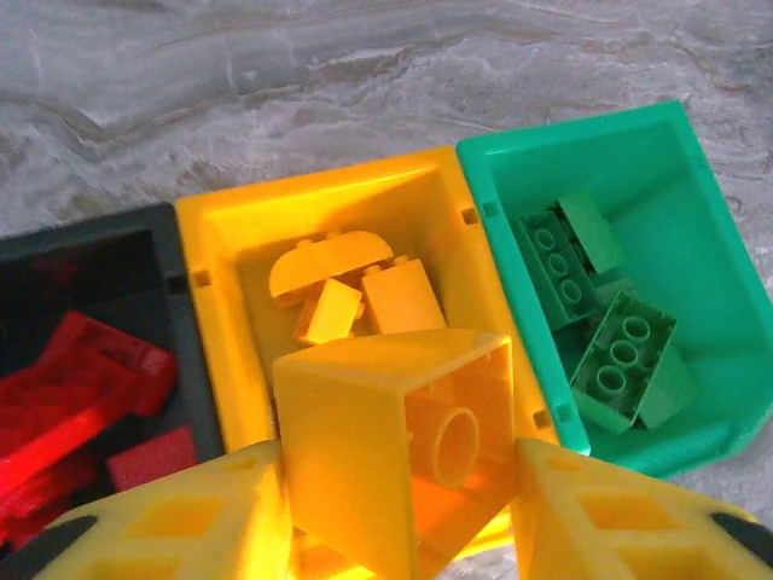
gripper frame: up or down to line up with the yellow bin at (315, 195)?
up
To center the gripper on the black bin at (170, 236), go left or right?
left
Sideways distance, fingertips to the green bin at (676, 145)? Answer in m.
0.136 metres right
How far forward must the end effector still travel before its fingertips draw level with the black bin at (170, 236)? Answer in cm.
10.5 centimetres
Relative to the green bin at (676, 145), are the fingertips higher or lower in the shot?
lower
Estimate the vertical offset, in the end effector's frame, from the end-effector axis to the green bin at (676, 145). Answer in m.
0.037 metres up
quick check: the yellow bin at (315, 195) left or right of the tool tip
left
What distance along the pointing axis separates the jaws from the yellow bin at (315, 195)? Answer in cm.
12.7 centimetres
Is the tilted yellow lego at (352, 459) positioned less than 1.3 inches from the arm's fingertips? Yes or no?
yes
